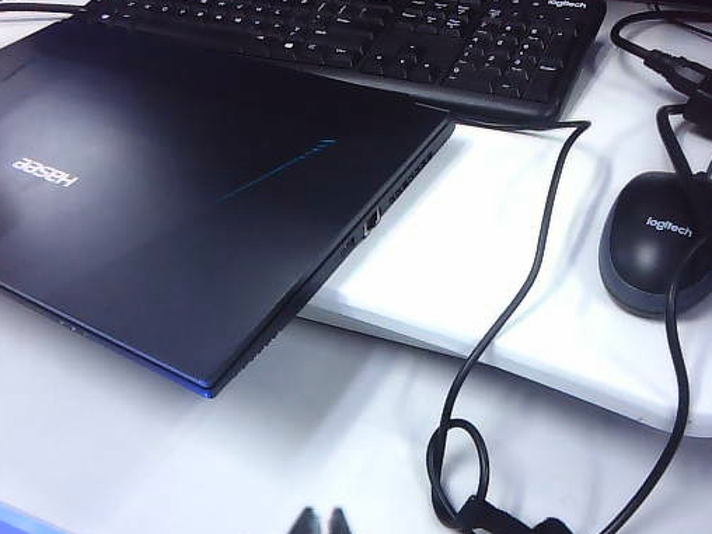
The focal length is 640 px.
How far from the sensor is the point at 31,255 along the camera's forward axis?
31.9 centimetres

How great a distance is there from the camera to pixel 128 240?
323 mm

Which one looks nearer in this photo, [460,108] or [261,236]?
[261,236]

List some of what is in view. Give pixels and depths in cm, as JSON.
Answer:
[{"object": "black mouse", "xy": [670, 243], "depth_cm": 28.3}, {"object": "separate Logitech keyboard", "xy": [345, 25], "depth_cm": 49.8}]

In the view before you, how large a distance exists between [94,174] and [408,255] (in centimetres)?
18.3

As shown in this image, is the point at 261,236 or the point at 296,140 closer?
the point at 261,236

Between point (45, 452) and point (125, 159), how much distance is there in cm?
16.4

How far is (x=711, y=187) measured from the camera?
31.0 cm

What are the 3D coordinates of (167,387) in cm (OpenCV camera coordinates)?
(-10.2, 6.5, 35.0)

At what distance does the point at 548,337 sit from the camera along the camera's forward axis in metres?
0.291

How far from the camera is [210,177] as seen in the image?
357 mm

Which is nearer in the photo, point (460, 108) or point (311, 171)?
point (311, 171)

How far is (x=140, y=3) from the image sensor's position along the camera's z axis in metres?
0.563

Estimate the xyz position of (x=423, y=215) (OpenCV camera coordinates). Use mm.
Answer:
(38, -29, 359)

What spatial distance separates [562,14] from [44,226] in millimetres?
382

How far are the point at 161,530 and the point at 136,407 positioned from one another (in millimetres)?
72

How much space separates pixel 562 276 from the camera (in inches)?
12.44

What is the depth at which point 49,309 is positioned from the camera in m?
0.294
